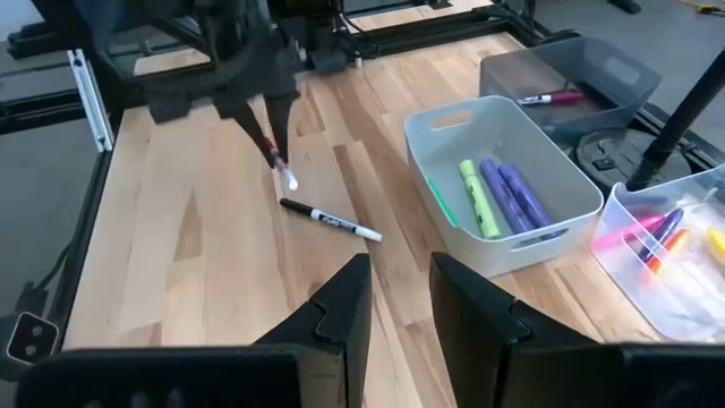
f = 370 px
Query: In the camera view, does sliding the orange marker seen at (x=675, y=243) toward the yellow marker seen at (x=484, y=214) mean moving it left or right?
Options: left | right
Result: left
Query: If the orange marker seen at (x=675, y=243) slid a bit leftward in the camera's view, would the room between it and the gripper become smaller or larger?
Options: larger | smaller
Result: smaller
